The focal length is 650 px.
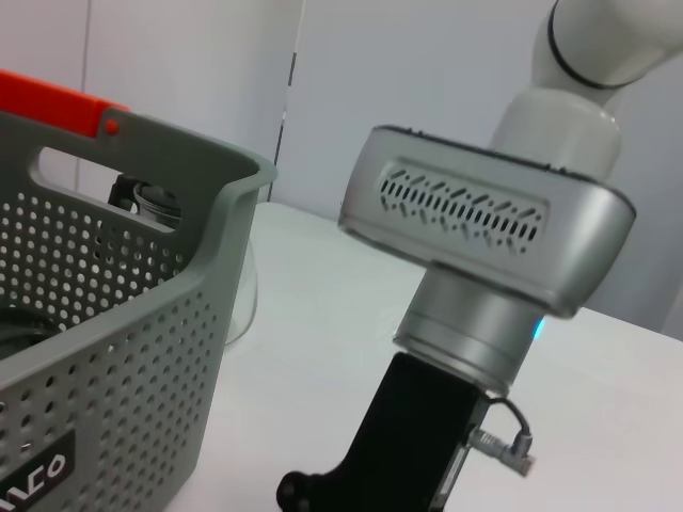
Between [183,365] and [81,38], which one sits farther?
[81,38]

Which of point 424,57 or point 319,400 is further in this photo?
point 424,57

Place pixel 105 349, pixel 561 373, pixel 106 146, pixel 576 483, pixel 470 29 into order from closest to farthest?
pixel 105 349 → pixel 106 146 → pixel 576 483 → pixel 561 373 → pixel 470 29

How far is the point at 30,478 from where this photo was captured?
8.93 inches

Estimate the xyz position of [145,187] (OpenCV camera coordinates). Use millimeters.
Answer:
(-146, -56, 506)

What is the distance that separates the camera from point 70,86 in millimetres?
523

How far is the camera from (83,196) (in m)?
0.419

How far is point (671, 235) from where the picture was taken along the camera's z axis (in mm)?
854

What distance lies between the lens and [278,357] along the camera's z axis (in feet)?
1.760

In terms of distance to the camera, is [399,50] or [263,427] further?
[399,50]

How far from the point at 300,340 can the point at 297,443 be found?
0.141 meters

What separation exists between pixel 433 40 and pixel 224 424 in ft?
1.854

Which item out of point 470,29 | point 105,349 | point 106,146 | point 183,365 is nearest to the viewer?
point 105,349

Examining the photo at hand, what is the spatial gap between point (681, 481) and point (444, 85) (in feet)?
1.710

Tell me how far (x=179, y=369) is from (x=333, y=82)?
0.620 m

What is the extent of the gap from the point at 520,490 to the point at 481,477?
0.027m

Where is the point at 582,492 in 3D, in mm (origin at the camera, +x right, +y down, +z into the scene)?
(173, 163, 460)

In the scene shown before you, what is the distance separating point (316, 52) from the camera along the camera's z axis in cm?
84.8

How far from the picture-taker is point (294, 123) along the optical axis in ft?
2.908

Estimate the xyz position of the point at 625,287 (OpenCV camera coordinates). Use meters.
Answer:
(0.395, 0.038, 0.890)

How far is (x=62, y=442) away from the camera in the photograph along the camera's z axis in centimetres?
23.8

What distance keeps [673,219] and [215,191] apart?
2.276ft

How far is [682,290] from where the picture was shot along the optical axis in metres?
0.882
